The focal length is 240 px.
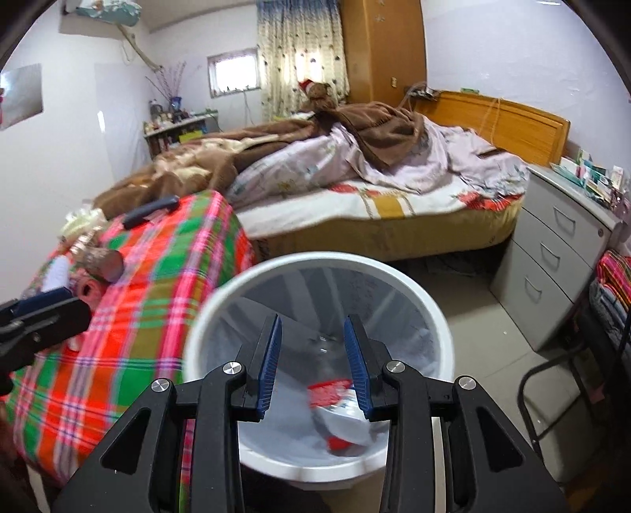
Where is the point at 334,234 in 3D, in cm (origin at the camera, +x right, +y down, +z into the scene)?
(6.7, -7.3, 64.1)

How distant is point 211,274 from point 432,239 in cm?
63.3

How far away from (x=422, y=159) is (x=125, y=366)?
1.052m

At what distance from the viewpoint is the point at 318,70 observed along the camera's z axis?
78.85 inches

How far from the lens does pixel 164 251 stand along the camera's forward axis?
33.7 centimetres

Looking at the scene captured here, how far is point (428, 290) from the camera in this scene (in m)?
0.894

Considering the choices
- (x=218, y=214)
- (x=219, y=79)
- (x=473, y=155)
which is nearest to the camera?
(x=218, y=214)

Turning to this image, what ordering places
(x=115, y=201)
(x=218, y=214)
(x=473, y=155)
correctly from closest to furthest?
(x=218, y=214) < (x=115, y=201) < (x=473, y=155)

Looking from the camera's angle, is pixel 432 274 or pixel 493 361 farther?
pixel 432 274

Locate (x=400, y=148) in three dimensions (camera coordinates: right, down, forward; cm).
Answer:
(35.2, -43.8, 81.9)

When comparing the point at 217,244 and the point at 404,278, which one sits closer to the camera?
the point at 404,278

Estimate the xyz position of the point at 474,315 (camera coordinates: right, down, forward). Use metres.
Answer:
(0.638, 0.208, 0.766)

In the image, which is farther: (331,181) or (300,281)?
(331,181)

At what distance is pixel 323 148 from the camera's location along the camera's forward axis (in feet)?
2.421

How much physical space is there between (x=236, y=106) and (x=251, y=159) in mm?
2140

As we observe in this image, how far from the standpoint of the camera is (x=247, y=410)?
0.206 feet

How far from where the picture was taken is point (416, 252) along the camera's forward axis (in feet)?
2.286

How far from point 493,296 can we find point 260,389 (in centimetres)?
110.5

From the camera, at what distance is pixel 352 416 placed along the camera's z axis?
0.680ft

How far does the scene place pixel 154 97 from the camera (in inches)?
70.78

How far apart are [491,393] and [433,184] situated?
72.8cm

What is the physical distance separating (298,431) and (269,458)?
139 mm

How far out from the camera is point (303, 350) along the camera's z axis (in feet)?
1.062
